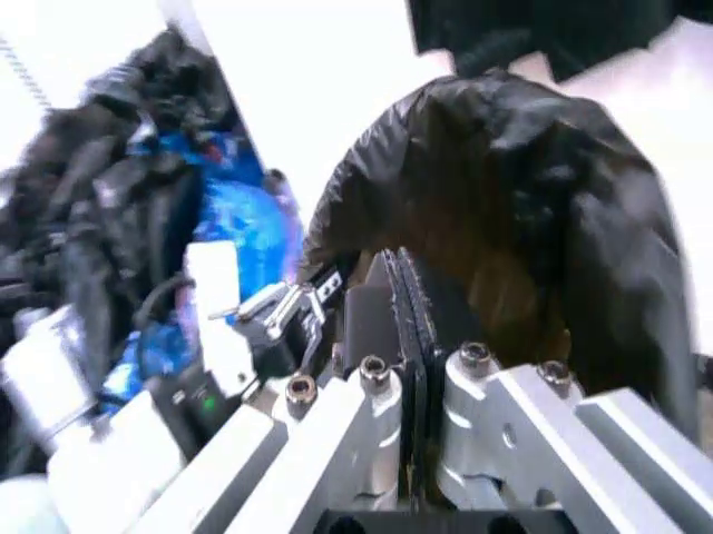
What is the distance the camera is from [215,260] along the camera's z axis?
1.345 feet

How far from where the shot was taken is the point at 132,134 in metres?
0.674

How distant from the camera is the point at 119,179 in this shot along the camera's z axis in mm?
684

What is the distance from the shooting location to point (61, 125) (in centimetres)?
67.6

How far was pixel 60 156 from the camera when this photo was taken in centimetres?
68.1

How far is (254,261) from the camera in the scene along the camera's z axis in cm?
67.2

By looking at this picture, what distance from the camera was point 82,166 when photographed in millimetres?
671

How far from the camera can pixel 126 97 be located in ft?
2.185

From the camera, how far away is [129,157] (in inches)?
27.21
